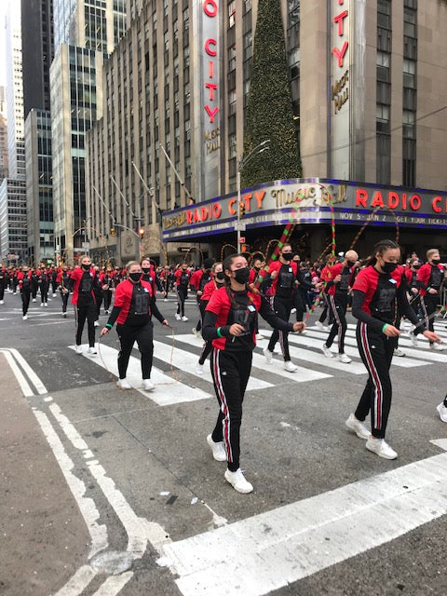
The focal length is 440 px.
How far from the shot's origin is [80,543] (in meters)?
2.89

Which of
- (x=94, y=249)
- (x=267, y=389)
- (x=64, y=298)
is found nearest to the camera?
(x=267, y=389)

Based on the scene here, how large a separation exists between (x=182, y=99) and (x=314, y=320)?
3353cm

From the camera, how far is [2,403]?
19.6 feet

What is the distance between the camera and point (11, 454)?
429 cm

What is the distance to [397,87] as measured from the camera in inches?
1125

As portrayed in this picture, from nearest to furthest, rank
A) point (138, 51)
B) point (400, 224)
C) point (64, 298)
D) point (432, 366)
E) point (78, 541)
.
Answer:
point (78, 541), point (432, 366), point (64, 298), point (400, 224), point (138, 51)

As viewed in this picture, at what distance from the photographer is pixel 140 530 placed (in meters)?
3.01

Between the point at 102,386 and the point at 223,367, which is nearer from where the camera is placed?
the point at 223,367

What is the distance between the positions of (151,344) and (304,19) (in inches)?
1112

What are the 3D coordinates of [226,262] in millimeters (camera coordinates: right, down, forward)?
(28, -309, 3811)

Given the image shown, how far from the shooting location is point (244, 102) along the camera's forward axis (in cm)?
3266

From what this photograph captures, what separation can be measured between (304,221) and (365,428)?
71.1 ft

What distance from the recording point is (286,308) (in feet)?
27.3

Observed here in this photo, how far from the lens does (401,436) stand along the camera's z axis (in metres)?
4.62

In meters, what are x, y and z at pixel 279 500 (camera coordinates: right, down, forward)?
(0.43, 1.55, 3.38)

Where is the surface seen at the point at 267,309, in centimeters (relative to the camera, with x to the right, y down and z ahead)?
(42, 11, 418)

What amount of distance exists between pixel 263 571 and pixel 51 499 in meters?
1.79

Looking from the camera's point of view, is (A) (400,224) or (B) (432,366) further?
(A) (400,224)

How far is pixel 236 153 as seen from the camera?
33.8 m

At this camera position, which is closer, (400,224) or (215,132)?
(400,224)

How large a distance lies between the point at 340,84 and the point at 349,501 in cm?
2852

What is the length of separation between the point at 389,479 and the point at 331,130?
27.5 metres
